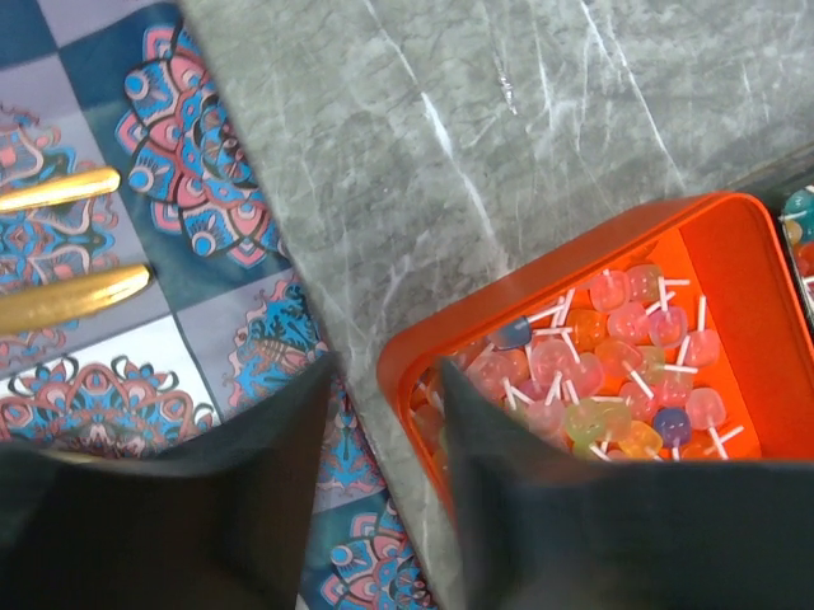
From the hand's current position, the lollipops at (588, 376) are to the right.
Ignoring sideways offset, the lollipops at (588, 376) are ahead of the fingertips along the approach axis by 5.6cm.
